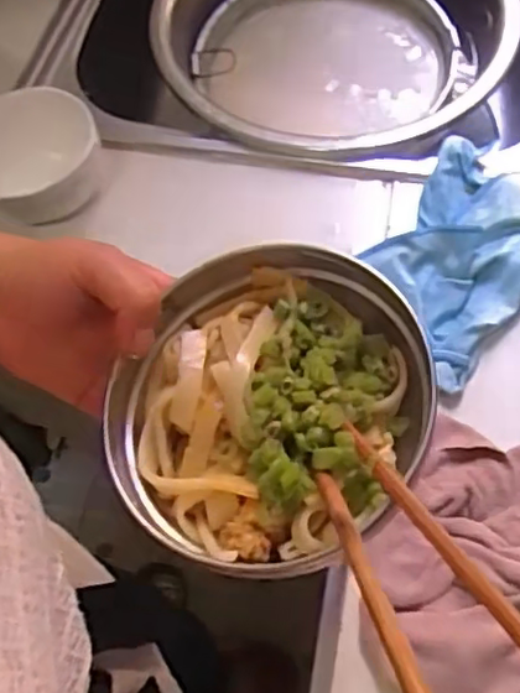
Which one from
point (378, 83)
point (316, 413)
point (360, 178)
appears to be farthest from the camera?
point (378, 83)

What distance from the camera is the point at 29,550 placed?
0.259 metres

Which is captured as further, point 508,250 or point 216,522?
point 508,250

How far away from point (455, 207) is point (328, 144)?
4.64 inches

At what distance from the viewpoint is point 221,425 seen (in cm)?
34.6

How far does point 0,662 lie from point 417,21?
66.5 cm

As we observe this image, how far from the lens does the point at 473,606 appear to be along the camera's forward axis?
45.6cm

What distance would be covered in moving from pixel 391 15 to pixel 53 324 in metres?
0.529

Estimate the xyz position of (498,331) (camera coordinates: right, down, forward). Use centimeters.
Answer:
(17.1, -1.1, 51.4)

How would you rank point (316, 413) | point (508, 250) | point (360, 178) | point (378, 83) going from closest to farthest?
point (316, 413), point (508, 250), point (360, 178), point (378, 83)

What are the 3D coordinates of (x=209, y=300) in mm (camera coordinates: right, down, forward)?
(-24, -25, 375)

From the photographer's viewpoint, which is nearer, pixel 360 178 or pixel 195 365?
pixel 195 365

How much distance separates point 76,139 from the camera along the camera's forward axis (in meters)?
0.602

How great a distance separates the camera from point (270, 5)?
71.9 cm

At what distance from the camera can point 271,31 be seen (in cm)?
71.1

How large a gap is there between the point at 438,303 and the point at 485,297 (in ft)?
0.117

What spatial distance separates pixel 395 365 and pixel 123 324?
126mm

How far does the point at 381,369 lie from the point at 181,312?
10.4 centimetres

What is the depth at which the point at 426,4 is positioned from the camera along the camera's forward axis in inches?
26.70

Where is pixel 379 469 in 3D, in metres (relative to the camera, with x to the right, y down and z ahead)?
(0.049, 0.048, 0.303)

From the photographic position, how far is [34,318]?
1.189 feet

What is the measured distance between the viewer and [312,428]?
32.5 centimetres
